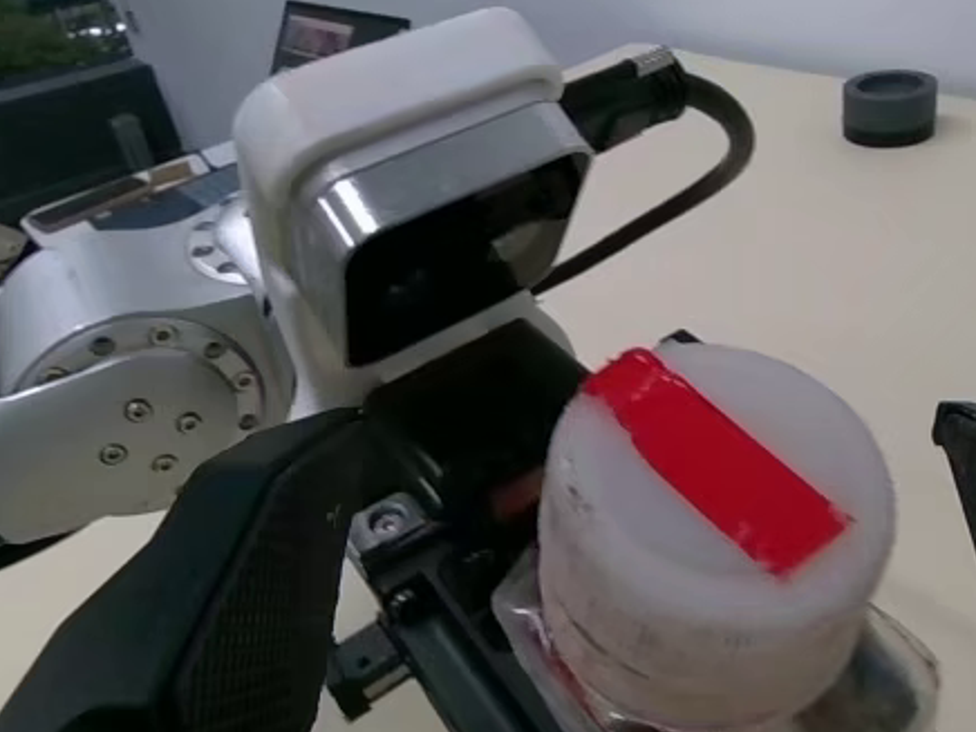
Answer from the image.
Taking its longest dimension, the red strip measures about 0.04 metres.
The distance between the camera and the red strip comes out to 0.11 metres.
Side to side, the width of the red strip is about 0.01 metres.
